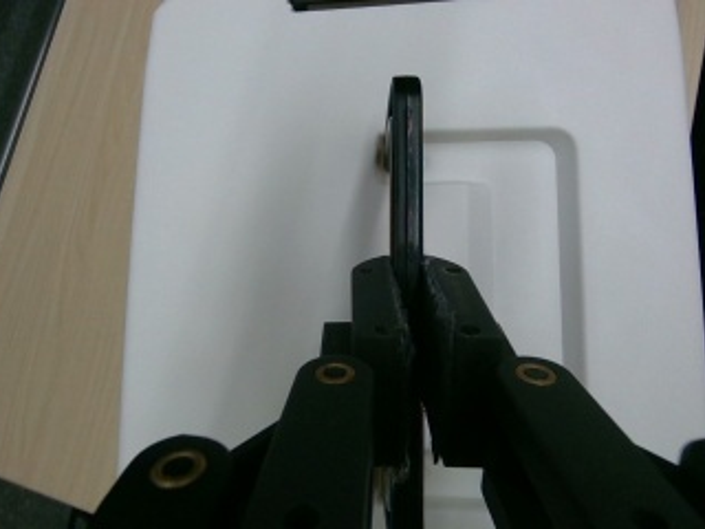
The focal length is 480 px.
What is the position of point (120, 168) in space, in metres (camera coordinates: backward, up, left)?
(-0.462, 0.092, 0.222)

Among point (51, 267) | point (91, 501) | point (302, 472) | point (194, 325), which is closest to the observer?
point (302, 472)

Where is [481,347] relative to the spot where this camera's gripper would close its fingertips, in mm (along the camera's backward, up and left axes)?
(37, -6, -8)

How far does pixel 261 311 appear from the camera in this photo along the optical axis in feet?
0.584

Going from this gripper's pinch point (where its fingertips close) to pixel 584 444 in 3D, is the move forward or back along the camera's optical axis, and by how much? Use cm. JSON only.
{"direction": "back", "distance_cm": 5.7}

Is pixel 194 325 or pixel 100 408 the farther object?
pixel 100 408

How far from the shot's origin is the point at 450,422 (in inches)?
3.10

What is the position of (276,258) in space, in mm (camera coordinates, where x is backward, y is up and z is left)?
(-180, 2, 28)

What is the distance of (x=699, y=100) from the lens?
0.454 m

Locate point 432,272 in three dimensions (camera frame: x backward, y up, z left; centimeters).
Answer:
(-10.3, -0.2, -1.7)

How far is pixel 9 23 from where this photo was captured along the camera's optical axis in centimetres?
140.9

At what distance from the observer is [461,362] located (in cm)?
7.7

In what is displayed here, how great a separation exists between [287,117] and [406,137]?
9.5cm

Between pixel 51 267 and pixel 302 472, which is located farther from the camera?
pixel 51 267

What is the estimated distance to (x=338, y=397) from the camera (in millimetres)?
67

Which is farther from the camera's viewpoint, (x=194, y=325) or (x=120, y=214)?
(x=120, y=214)

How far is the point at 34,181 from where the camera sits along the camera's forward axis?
18.96 inches

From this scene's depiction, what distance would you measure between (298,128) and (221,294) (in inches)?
2.76

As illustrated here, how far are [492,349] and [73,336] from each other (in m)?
0.462

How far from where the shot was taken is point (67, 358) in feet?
1.443

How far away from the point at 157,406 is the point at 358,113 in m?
0.134

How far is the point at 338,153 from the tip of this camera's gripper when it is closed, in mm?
89

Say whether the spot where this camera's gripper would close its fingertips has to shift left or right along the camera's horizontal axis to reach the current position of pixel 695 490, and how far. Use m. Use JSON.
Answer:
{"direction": "right", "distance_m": 0.028}

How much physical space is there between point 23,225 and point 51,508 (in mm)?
1043

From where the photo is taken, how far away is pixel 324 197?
0.182m

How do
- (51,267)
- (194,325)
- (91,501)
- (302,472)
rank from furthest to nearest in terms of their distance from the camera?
1. (51,267)
2. (91,501)
3. (194,325)
4. (302,472)

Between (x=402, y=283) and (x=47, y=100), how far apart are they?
1.752ft
